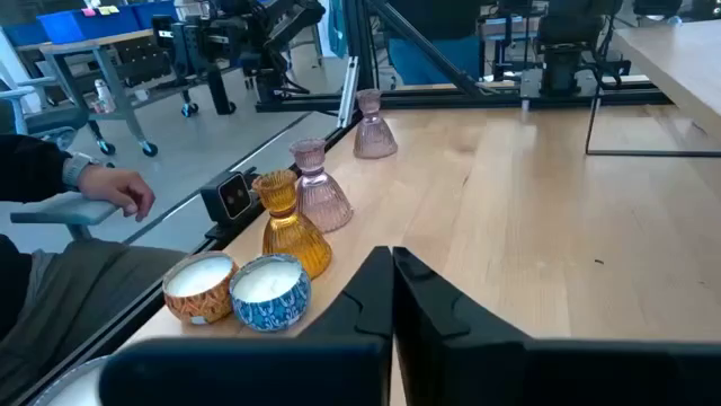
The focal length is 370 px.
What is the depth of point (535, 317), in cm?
26.5
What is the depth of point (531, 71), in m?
0.702
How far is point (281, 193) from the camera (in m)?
0.305
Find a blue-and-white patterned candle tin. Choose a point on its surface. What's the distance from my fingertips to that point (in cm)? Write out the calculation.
Where the fingertips would meet: pixel (395, 264), depth ≈ 10.9 cm
Blue-and-white patterned candle tin: pixel (272, 282), depth ≈ 28.6 cm
Ahead = object depth − fingertip depth = 28.6 − 10.9 = 17.7 cm
Right of the fingertips ≈ -7.9 cm
Down from the fingertips ≈ 4.4 cm
Distance = √(ahead² + right² + down²) = √(17.7² + (-7.9)² + 4.4²) = 19.9 cm
